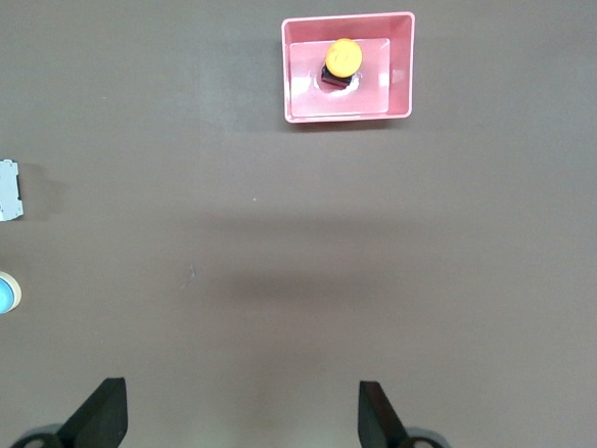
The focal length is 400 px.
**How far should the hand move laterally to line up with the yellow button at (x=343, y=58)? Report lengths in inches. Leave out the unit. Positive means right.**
3.6

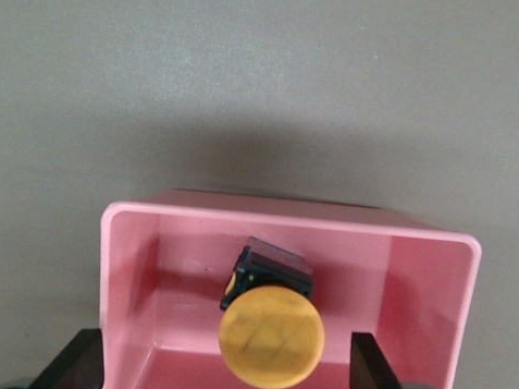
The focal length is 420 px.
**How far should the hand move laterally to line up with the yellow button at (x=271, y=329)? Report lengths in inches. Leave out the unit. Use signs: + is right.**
0.6

